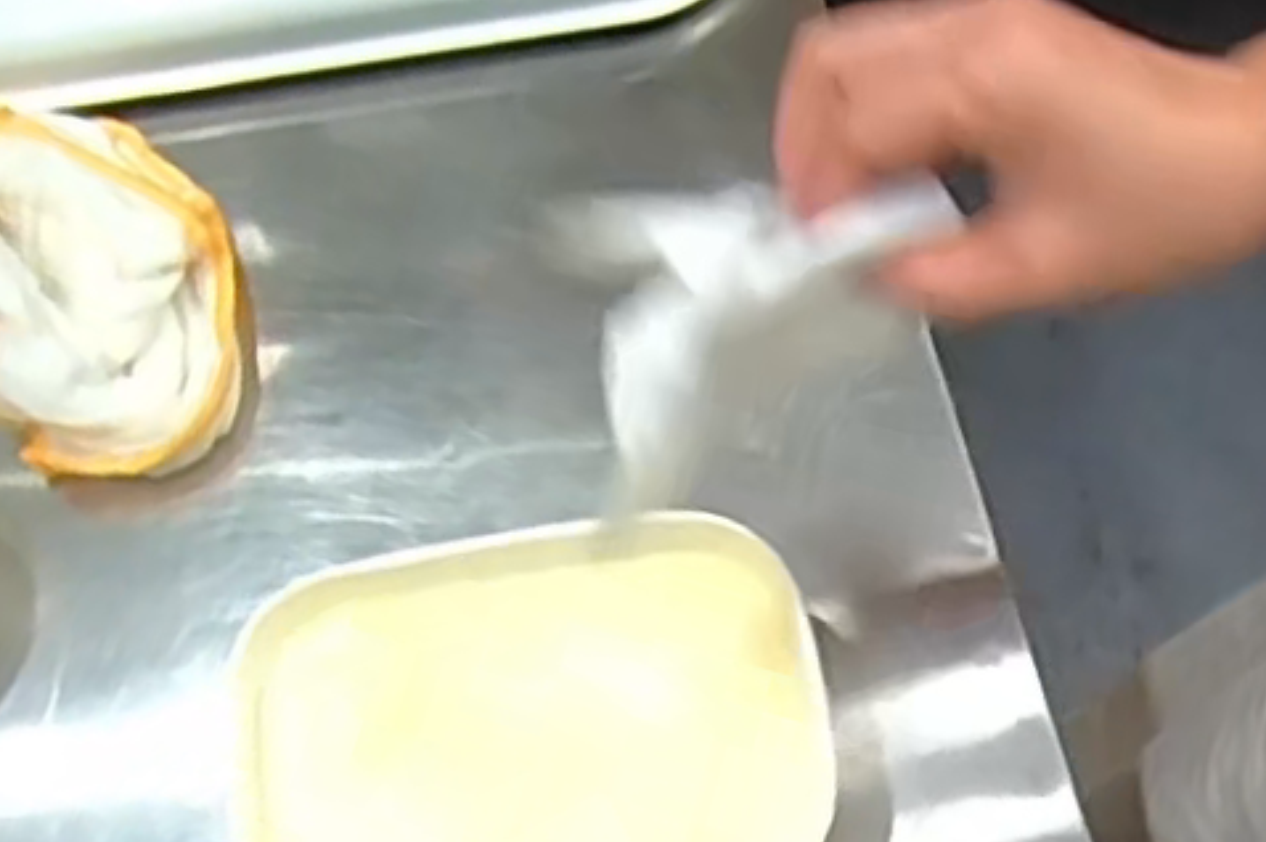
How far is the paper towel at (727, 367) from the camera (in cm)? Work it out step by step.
Edges: (542, 221), (960, 221)
Actual size ≈ 9.8 cm
Apparent size = 960 − 542 = 418 px
Focal length ≈ 1570 px
Distance from the camera = focal length × actual size / apparent size = 1570 × 9.8 / 418 = 36.8 cm
